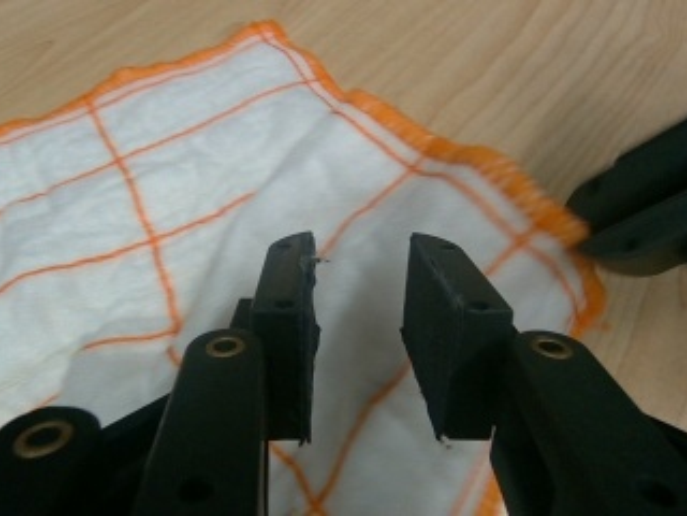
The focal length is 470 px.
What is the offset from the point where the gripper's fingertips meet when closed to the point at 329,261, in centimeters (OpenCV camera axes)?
(-0.8, -0.6, 5.0)

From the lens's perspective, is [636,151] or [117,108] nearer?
[636,151]

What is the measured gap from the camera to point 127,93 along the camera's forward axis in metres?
0.203

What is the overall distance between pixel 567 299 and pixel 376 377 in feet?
0.231

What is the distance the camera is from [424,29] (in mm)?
235

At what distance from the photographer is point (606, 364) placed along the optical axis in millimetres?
152

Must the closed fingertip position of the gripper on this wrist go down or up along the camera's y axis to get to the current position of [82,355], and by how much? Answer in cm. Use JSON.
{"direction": "down", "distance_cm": 2.3}

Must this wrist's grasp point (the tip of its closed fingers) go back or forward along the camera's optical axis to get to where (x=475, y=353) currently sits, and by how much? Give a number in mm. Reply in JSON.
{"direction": "back", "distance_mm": 37}

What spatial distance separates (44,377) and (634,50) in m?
0.289

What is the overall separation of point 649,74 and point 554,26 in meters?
0.050

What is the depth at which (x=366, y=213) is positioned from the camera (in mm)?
175

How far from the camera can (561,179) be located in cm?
19.0

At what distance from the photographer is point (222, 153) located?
187 mm

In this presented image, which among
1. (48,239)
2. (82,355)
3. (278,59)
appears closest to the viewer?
(82,355)

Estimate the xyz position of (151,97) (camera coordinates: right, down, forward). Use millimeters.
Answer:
(-85, -71, 202)

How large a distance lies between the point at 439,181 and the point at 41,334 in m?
0.150

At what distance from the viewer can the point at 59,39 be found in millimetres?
220

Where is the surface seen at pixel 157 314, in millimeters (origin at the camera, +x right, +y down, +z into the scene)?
(-61, 19, 150)

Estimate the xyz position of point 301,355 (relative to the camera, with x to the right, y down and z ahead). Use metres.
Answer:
(-0.007, 0.016, 0.077)

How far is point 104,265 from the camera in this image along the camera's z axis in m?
0.159

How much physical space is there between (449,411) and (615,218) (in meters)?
0.067

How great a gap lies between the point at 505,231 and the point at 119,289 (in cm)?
13.6

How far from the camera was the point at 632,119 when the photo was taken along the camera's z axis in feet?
0.688

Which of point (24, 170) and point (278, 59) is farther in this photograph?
point (278, 59)

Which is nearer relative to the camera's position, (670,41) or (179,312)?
(179,312)

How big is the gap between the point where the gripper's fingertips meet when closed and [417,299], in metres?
0.019

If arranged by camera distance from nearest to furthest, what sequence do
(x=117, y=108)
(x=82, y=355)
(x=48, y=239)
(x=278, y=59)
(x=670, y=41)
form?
(x=82, y=355)
(x=48, y=239)
(x=117, y=108)
(x=278, y=59)
(x=670, y=41)
